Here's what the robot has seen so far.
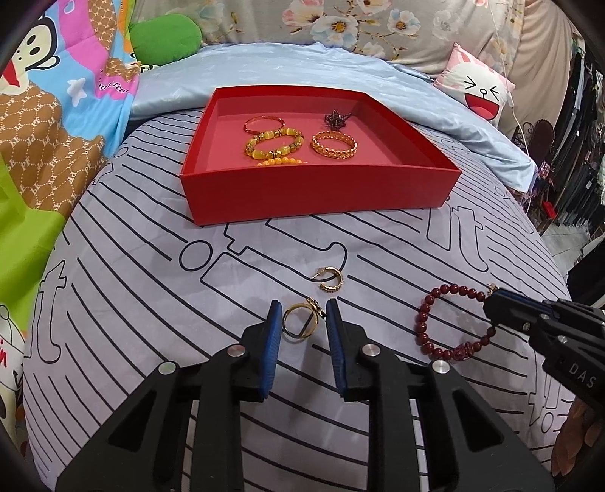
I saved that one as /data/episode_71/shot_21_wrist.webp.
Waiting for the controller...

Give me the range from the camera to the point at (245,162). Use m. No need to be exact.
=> 0.23 metres
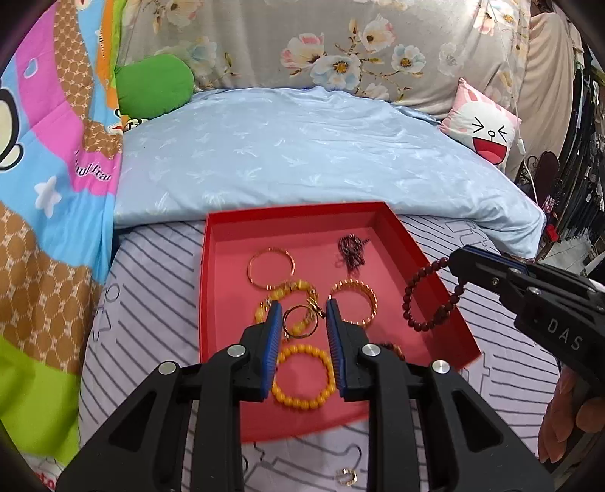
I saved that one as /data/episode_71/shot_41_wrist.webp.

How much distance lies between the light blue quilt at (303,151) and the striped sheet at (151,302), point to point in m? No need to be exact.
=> 0.37 metres
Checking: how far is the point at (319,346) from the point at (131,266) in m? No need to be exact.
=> 0.26 metres
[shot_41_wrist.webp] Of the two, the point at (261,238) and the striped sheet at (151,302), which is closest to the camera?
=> the striped sheet at (151,302)
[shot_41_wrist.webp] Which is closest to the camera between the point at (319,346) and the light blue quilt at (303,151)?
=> the point at (319,346)
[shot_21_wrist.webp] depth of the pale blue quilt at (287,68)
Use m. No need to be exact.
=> 0.43 metres
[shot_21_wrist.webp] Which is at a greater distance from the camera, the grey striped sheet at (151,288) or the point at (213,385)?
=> the grey striped sheet at (151,288)
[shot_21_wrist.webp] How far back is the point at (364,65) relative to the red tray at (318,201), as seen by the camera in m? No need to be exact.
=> 0.50 metres
